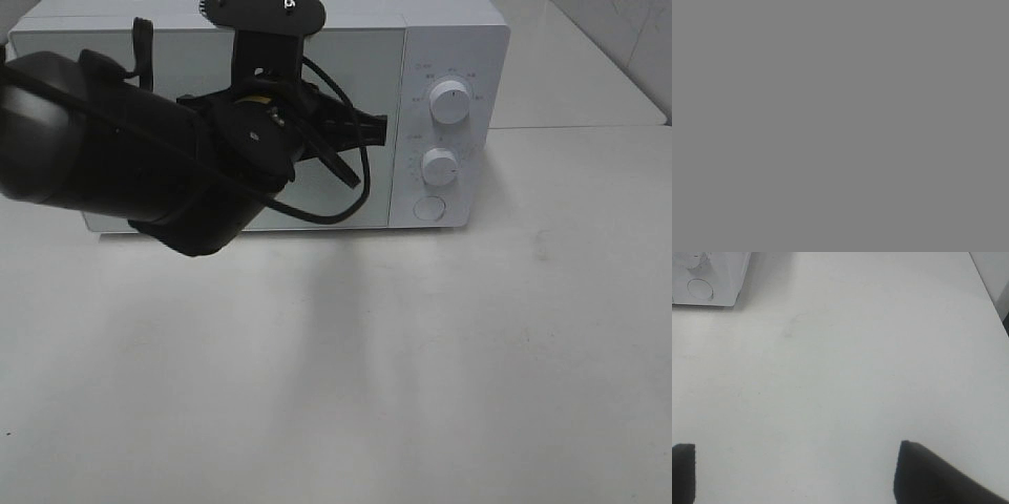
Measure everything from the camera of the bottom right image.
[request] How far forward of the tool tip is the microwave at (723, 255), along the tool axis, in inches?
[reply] 15.1 inches in the pointing direction.
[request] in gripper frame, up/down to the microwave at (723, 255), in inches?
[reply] Looks like 2.4 inches up.
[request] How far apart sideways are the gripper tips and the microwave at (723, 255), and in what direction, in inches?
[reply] 3.4 inches left, more or less.
